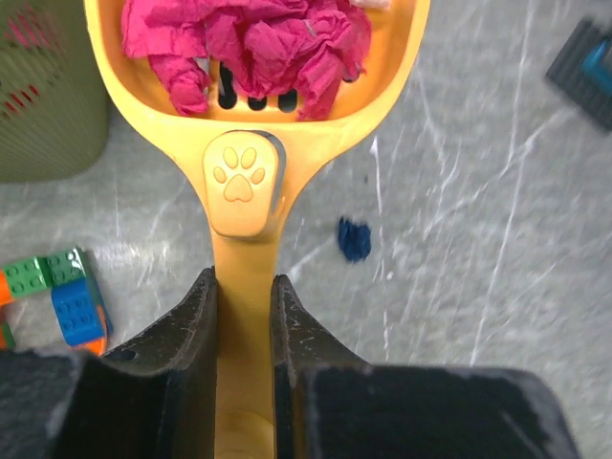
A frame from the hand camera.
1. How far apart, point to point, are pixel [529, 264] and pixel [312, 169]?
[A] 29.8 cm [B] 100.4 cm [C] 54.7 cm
C
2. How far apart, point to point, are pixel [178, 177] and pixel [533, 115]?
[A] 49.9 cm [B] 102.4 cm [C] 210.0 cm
A
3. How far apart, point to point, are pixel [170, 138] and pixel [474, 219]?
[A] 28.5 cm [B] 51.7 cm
B
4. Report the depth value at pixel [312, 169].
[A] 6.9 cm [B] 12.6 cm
B
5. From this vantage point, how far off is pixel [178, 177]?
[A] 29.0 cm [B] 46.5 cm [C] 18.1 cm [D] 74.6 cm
B
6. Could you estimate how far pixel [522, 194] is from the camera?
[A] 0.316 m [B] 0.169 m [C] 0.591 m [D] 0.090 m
C
